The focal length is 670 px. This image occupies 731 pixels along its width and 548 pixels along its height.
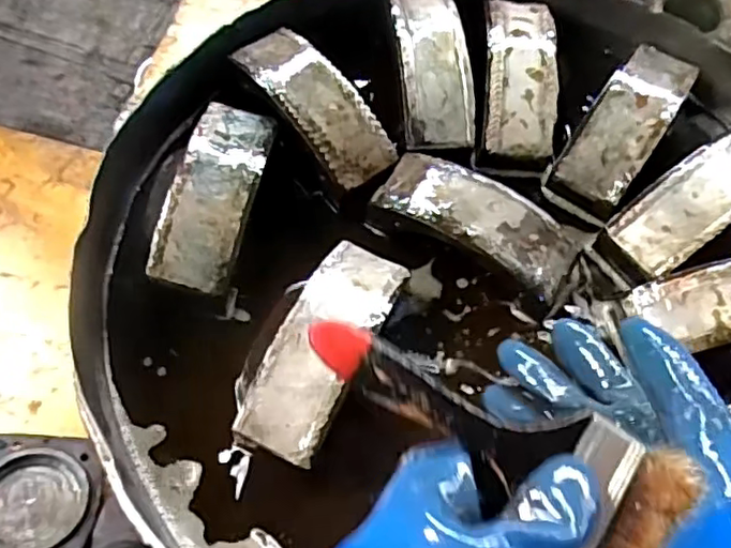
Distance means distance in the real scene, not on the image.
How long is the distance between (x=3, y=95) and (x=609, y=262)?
1023mm

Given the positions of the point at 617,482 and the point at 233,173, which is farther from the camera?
the point at 233,173

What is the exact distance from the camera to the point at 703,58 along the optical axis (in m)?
0.599

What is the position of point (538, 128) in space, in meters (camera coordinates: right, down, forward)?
(0.145, -0.121, 0.559)

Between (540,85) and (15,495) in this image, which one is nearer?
(540,85)

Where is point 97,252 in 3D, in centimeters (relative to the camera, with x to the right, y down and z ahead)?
(-20.5, -1.7, 51.1)

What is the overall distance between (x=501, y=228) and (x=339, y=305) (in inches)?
5.43

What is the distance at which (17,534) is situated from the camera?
760mm

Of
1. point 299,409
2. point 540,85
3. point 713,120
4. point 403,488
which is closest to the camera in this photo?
point 403,488

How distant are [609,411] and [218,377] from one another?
0.920 feet

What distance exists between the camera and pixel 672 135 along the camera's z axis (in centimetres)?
56.3

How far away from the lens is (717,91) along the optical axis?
60.3cm

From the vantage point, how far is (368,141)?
0.541 m

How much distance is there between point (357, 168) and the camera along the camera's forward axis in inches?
21.20

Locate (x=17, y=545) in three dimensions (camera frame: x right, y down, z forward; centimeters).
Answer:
(-39.1, 30.5, 75.3)

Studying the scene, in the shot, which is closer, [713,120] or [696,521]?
[696,521]

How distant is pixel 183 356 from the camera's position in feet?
1.689

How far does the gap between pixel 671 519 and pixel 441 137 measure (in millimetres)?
340

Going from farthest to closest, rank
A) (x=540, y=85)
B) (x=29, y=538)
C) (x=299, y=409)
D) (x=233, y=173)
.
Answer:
(x=29, y=538) → (x=540, y=85) → (x=233, y=173) → (x=299, y=409)

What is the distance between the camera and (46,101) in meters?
1.115

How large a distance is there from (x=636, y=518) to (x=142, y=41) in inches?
42.98

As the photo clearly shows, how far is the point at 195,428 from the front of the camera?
0.494m

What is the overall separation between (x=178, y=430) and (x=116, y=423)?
0.145ft
